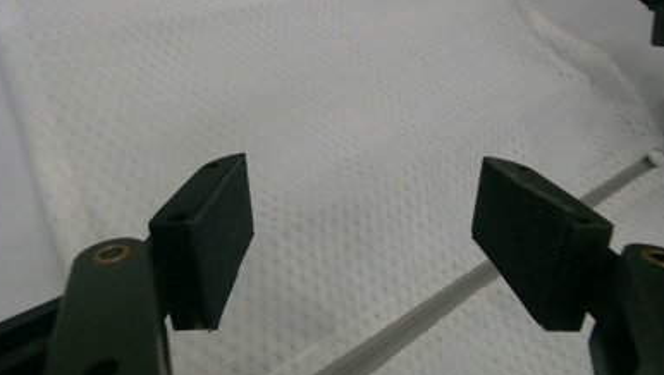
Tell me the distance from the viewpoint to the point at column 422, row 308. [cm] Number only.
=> 17.9
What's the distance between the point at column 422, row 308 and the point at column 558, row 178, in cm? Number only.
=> 13.9
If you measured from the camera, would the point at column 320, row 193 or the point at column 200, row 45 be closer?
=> point at column 320, row 193
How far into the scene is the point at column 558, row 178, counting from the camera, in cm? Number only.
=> 24.2
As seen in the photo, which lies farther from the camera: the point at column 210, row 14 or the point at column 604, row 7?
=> point at column 604, row 7
